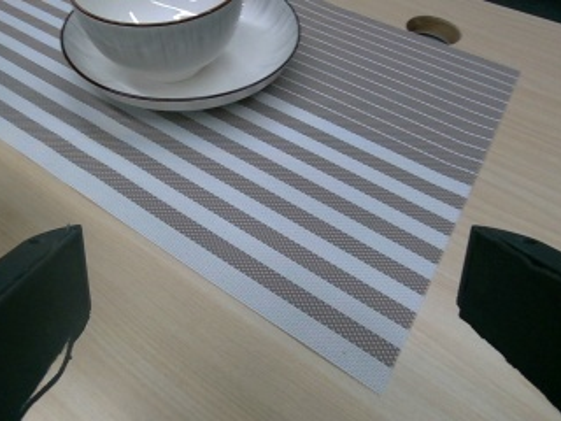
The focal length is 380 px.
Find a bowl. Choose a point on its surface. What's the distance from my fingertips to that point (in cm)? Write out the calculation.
Where the fingertips would meet: at (267, 232), depth ≈ 11.2 cm
Bowl: at (162, 37), depth ≈ 22.5 cm
Forward = object depth - fingertip depth = 22.5 - 11.2 = 11.3 cm
Right of the fingertips ≈ -5.4 cm
Down from the fingertips ≈ -10.9 cm
Total distance = √(forward² + right² + down²) = √(11.3² + (-5.4)² + (-10.9)²) = 16.6 cm
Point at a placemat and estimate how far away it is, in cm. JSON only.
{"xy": [297, 188], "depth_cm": 24.6}
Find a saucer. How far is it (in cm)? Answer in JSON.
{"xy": [248, 67], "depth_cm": 30.2}
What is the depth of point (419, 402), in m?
0.178
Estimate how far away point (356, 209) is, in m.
0.238
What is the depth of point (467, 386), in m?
0.182
